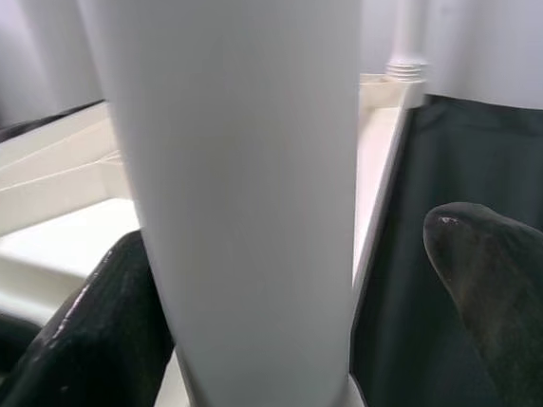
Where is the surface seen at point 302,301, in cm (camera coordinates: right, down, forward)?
(0.5, 1.5, 6.0)

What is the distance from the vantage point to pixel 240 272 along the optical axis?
0.057m

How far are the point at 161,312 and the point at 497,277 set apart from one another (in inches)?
2.39

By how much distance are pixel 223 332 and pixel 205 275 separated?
0.010m

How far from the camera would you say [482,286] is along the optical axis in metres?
0.073

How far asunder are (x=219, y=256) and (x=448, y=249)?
5.7 cm

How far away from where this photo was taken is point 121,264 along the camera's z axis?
0.220 ft

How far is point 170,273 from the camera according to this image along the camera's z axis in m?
0.062

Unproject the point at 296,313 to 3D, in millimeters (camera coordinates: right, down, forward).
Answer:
(4, 17, 60)

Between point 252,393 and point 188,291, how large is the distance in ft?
0.071

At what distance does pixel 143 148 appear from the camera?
0.055 m

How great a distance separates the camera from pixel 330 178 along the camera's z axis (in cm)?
5.7

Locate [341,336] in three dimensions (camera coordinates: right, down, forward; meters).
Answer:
(0.013, 0.024, 0.070)

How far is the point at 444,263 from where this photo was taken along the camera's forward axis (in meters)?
0.089

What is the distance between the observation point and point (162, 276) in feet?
0.209

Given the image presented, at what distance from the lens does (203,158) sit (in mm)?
53

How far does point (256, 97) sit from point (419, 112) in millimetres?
542
